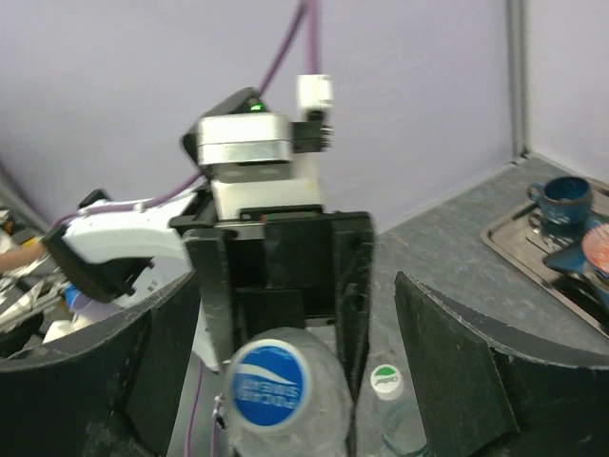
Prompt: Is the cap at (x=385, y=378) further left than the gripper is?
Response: no

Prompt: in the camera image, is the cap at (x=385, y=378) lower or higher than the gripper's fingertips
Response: lower

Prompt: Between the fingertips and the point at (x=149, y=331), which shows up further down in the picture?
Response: the point at (x=149, y=331)

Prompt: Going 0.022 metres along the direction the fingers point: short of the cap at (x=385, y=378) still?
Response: yes

